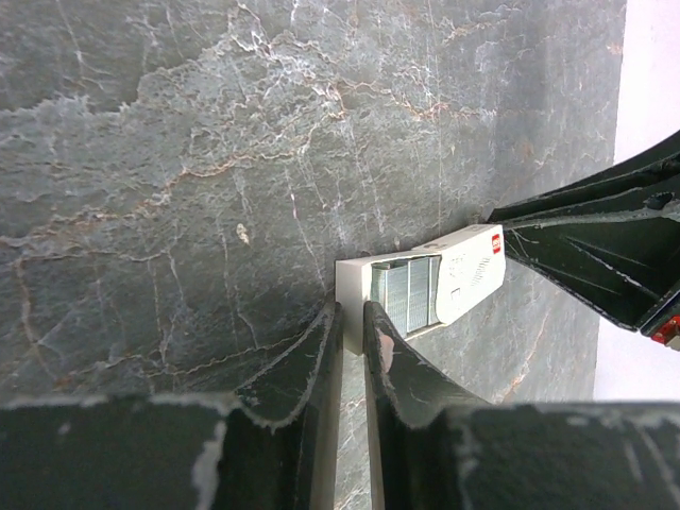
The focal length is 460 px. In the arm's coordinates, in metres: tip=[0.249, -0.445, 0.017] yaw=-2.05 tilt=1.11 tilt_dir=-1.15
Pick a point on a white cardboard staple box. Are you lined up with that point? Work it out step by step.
White cardboard staple box: pixel (429, 282)
Spot straight below the gripper: (333, 310)
Offset right in the image ≈ 0.032 m
Offset up in the image ≈ 0.008 m
Image right, in the arm's axes = (cos(yaw), sin(yaw)) = (cos(-2.05), sin(-2.05)) = (-0.461, -0.887)
Image up, in the arm's axes = (-sin(yaw), cos(yaw)) = (0.887, -0.461)
Move = offset right × image right + offset up × image up = 0.032 × (-0.461, -0.887) + 0.008 × (0.887, -0.461) = (-0.008, -0.032) m
Goal = tip + move = (0.249, -0.445) + (-0.008, -0.032) = (0.241, -0.477) m
Distance to move = √((-0.008)² + (-0.032)²) = 0.033 m
Lined up (within 0.02 m)? 0.033 ≥ 0.02, so no
